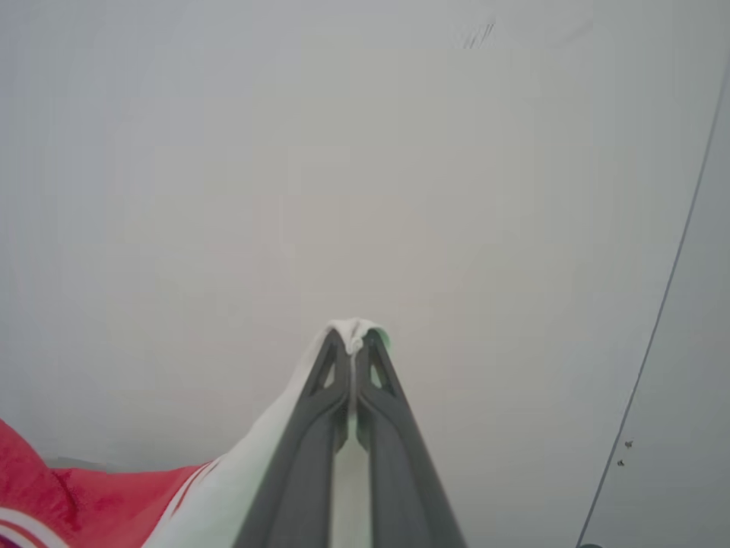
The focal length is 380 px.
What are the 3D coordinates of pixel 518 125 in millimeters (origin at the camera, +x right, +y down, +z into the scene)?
(158, -153, 390)

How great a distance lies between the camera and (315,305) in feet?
1.643

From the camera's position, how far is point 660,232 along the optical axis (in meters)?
0.396

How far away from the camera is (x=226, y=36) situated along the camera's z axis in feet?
1.401

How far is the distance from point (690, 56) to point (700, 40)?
1.6 cm

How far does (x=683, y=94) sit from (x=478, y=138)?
19.5 cm

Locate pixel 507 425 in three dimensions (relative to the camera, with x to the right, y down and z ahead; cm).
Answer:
(19.4, 20.6, 51.6)

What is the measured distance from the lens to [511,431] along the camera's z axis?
516mm

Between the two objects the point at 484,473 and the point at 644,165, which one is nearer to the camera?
the point at 644,165

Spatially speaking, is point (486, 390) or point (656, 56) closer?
point (656, 56)

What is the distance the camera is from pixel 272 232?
472 mm

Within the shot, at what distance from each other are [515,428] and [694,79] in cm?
44.1

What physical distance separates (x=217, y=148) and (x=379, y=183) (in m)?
0.212

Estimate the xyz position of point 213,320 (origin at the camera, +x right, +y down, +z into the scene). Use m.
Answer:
(-0.215, 0.066, 0.525)

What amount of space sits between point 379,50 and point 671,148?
0.314 meters

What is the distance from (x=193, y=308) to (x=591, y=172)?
520 millimetres

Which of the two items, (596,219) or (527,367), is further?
(527,367)

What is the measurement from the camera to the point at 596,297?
1.420 feet

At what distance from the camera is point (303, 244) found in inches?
18.40

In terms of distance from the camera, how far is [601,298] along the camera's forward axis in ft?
1.416

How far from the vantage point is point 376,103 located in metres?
0.415
